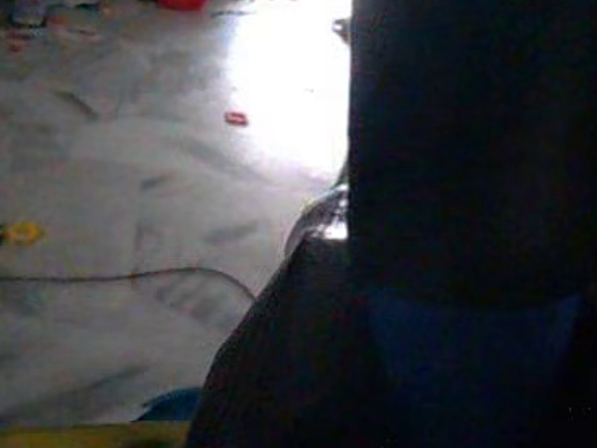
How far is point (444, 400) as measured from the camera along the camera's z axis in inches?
2.50

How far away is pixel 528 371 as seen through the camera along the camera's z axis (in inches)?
2.44

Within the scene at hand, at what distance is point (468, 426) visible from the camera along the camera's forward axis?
0.210 ft

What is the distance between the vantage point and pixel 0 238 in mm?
1439

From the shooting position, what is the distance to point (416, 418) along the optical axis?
66 mm

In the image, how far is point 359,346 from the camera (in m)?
0.07

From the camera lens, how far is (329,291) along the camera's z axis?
0.07m
